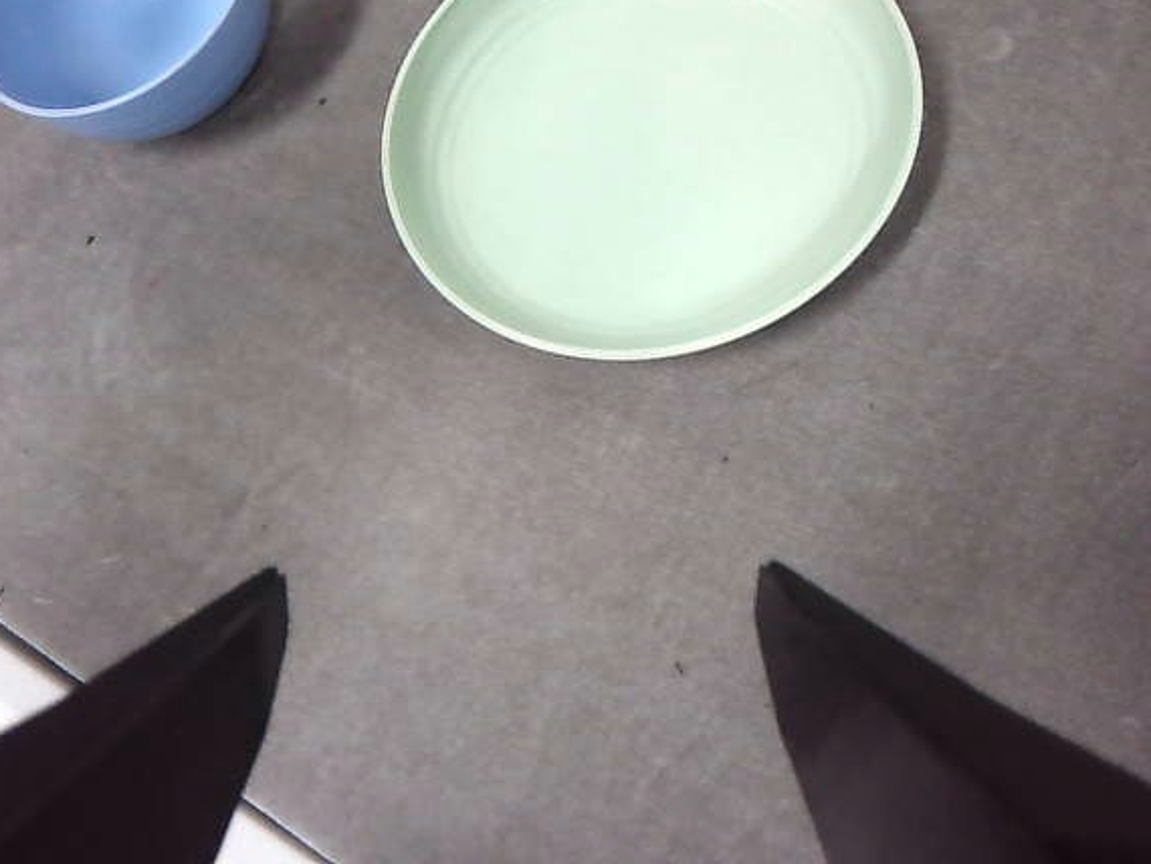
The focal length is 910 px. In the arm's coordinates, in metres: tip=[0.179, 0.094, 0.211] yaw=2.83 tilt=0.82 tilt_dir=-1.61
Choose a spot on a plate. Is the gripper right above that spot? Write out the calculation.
Plate: at (651, 122)
Where the gripper would land: (681, 702)
Offset right in the image ≈ 0.002 m
Offset up in the image ≈ 0.218 m
Image right, in the arm's axes = (cos(yaw), sin(yaw)) = (cos(2.83), sin(2.83)) = (-0.952, 0.307)
Image up, in the arm's axes = (-sin(yaw), cos(yaw)) = (-0.307, -0.952)
Move = offset right × image right + offset up × image up = 0.002 × (-0.952, 0.307) + 0.218 × (-0.307, -0.952) = (-0.069, -0.207) m
Goal = tip + move = (0.179, 0.094) + (-0.069, -0.207) = (0.110, -0.113) m
Length of the move = √((-0.069)² + (-0.207)²) = 0.218 m
Lined up (within 0.02 m)? 0.218 ≥ 0.02, so no
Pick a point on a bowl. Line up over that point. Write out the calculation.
Bowl: at (124, 9)
Where the gripper would land: (681, 702)
Offset right in the image ≈ -0.249 m
Offset up in the image ≈ 0.320 m
Image right, in the arm's axes = (cos(yaw), sin(yaw)) = (cos(2.83), sin(2.83)) = (-0.952, 0.307)
Image up, in the arm's axes = (-sin(yaw), cos(yaw)) = (-0.307, -0.952)
Move = offset right × image right + offset up × image up = -0.249 × (-0.952, 0.307) + 0.320 × (-0.307, -0.952) = (0.139, -0.381) m
Goal = tip + move = (0.179, 0.094) + (0.139, -0.381) = (0.318, -0.287) m
Length of the move = √(0.139² + (-0.381)²) = 0.406 m
Lined up to begin with (within 0.02 m)? 0.406 ≥ 0.02, so no
